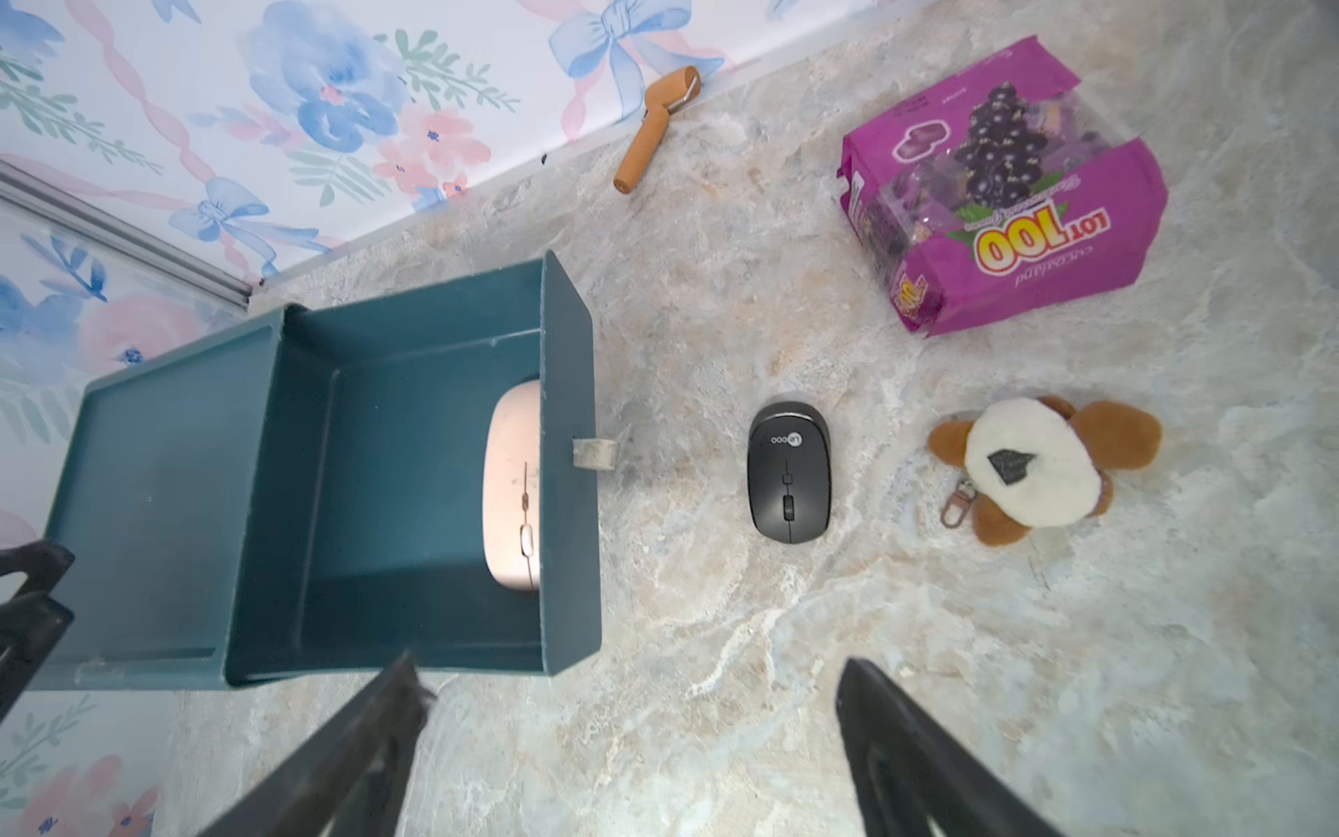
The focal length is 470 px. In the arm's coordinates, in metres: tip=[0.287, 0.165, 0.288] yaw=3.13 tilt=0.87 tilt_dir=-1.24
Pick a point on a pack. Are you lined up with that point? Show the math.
Pack: at (1001, 204)
Where the gripper would land if lowered vertically: (782, 621)
Offset right in the image ≈ 0.167 m
Offset up in the image ≈ 0.244 m
Image right, in the arm's axes = (cos(yaw), sin(yaw)) = (cos(3.13), sin(3.13)) = (-1.000, 0.012)
Image up, in the arm's axes = (-sin(yaw), cos(yaw)) = (-0.012, -1.000)
Move = offset right × image right + offset up × image up = 0.167 × (-1.000, 0.012) + 0.244 × (-0.012, -1.000) = (-0.170, -0.242) m
New position = tip + move = (0.287, 0.165) + (-0.170, -0.242) = (0.117, -0.077) m
Distance to move = √((-0.170)² + (-0.242)²) = 0.296 m
Lined up (within 0.02 m)? 0.296 ≥ 0.02, so no
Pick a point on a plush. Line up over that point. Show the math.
Plush: at (1045, 464)
Where the gripper would land if lowered vertically: (782, 621)
Offset right in the image ≈ 0.163 m
Offset up in the image ≈ 0.087 m
Image right, in the arm's axes = (cos(yaw), sin(yaw)) = (cos(3.13), sin(3.13)) = (-1.000, 0.012)
Image up, in the arm's axes = (-sin(yaw), cos(yaw)) = (-0.012, -1.000)
Move = offset right × image right + offset up × image up = 0.163 × (-1.000, 0.012) + 0.087 × (-0.012, -1.000) = (-0.164, -0.085) m
New position = tip + move = (0.287, 0.165) + (-0.164, -0.085) = (0.123, 0.080) m
Distance to move = √((-0.164)² + (-0.085)²) = 0.185 m
Lined up before moving (within 0.02 m)? 0.185 ≥ 0.02, so no
